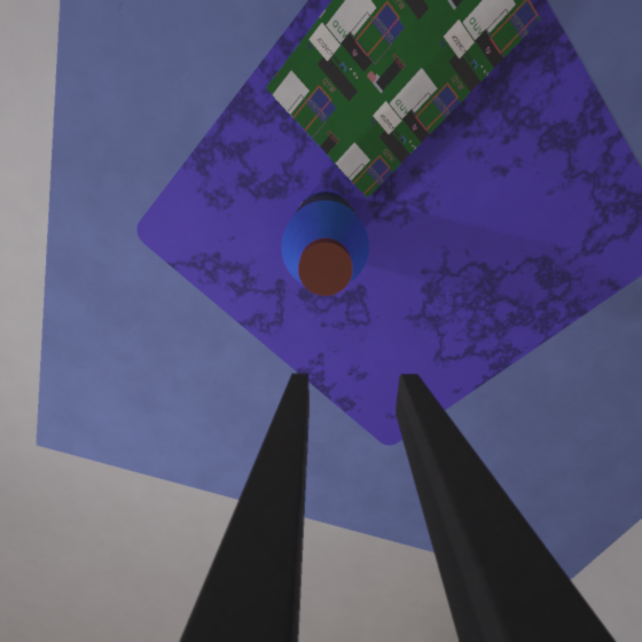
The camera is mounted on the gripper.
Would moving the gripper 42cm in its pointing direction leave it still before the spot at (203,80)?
no
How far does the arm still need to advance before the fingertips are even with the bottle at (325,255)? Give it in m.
0.095m in the pointing direction.
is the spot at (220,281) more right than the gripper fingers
no
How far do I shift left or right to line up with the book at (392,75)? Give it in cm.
4.8cm right or so.
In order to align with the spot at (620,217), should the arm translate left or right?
right
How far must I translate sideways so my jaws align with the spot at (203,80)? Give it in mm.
Roughly 112mm left for the spot at (203,80).
